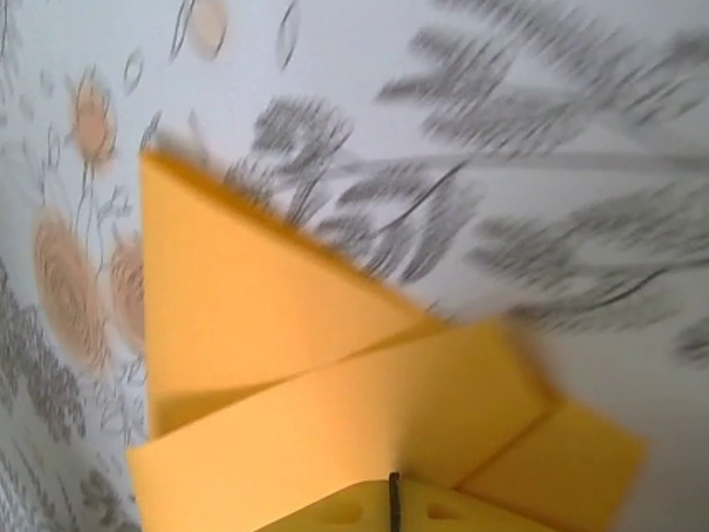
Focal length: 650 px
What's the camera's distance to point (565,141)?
2.5in
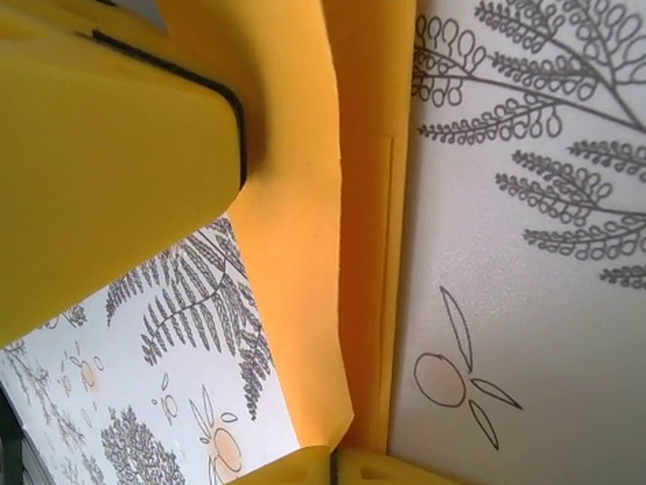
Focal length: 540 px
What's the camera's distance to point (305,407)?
3.5in
